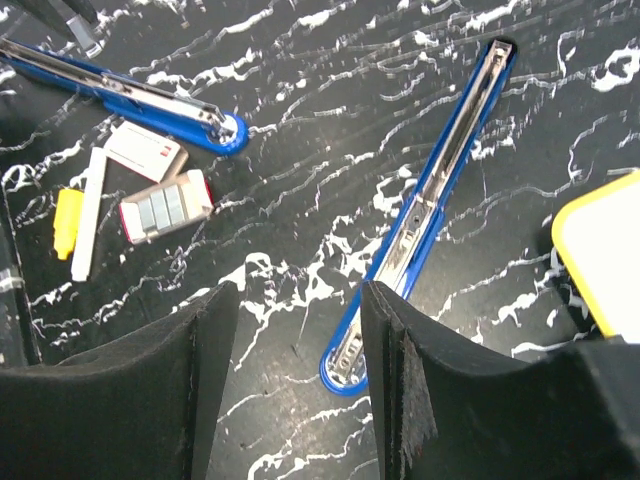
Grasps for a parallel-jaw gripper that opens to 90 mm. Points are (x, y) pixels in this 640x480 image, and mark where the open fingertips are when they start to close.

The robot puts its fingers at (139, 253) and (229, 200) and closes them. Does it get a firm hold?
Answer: No

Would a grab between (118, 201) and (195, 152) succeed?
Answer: Yes

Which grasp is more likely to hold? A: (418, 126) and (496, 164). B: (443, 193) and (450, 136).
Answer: A

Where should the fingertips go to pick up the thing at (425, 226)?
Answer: [[418, 153], [476, 176]]

